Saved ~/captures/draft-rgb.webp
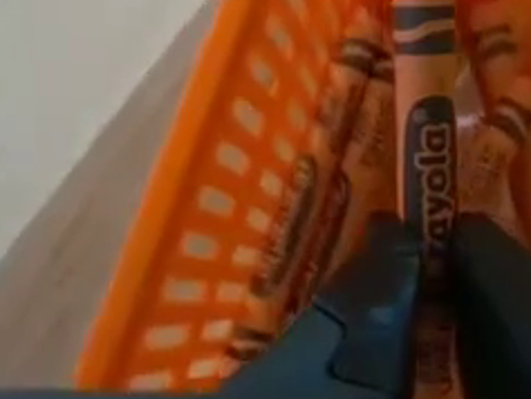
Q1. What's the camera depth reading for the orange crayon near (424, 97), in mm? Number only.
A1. 96

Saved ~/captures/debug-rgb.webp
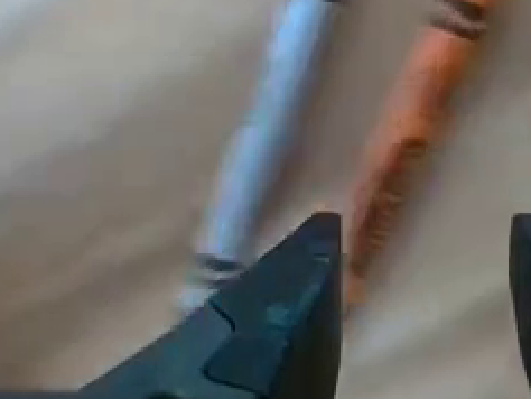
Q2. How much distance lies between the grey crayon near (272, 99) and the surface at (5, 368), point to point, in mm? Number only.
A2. 92

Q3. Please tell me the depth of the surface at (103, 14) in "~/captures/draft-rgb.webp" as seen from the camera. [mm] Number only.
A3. 162

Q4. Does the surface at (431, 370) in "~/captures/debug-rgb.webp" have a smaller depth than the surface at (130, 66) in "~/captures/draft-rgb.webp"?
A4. Yes

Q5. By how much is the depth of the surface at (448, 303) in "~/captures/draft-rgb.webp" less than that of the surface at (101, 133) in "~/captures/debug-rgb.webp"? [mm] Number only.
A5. 68

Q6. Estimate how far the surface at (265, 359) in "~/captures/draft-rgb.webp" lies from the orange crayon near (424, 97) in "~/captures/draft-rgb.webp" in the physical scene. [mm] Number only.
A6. 46

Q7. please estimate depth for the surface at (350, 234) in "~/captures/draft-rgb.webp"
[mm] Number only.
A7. 142

